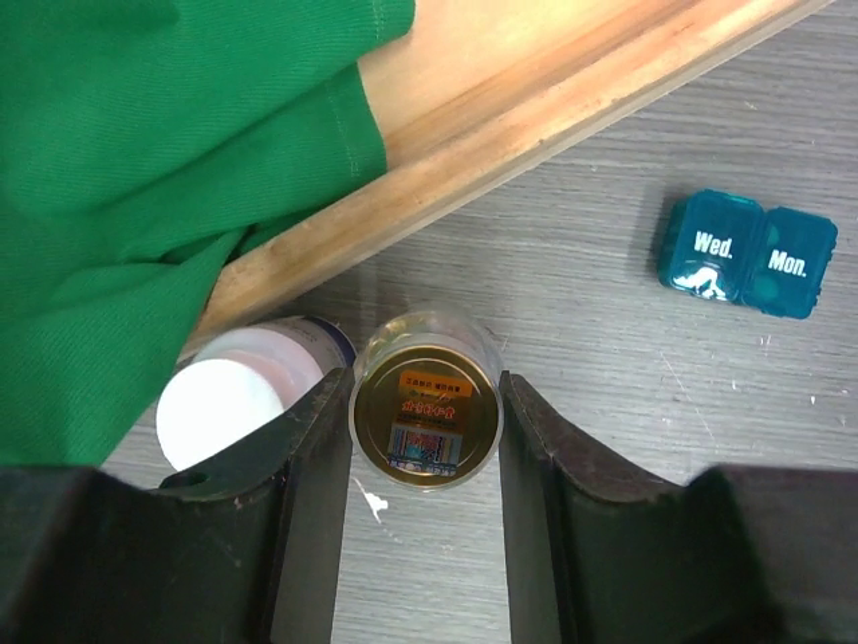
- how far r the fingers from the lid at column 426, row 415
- 2.0 cm
